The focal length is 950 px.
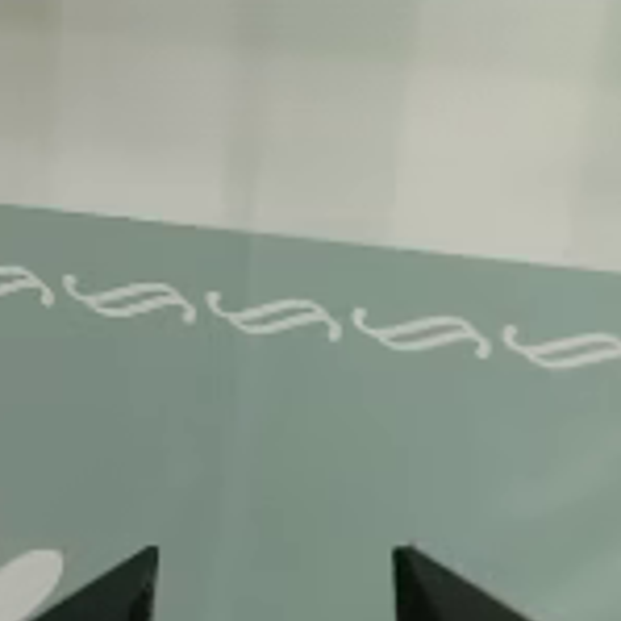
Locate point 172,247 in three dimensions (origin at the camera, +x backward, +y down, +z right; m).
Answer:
(-0.241, -0.016, -0.035)

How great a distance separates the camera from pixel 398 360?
9.51 inches

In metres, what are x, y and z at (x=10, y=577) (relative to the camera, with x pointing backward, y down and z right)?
(-0.257, 0.074, -0.083)

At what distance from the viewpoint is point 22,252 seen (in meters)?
0.244

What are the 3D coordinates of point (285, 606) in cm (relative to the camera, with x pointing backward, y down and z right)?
(-25.0, 7.9, -0.7)

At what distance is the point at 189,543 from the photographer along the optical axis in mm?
251

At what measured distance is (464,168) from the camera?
0.233m

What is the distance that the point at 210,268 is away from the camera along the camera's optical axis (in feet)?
0.792

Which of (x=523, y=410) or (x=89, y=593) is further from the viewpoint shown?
(x=523, y=410)

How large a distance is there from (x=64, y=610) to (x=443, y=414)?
0.390ft

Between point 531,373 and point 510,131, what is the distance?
59 mm

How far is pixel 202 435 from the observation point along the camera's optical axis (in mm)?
248

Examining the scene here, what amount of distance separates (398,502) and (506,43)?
0.374ft

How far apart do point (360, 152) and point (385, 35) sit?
0.087 ft

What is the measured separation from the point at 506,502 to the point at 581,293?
56 mm

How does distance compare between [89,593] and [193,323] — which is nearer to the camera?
[89,593]

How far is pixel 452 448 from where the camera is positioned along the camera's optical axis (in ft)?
0.799

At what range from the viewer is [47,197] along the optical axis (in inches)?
9.51

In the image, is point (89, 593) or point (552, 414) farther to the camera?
point (552, 414)

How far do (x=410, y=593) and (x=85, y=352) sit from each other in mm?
113

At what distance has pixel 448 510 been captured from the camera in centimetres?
24.5
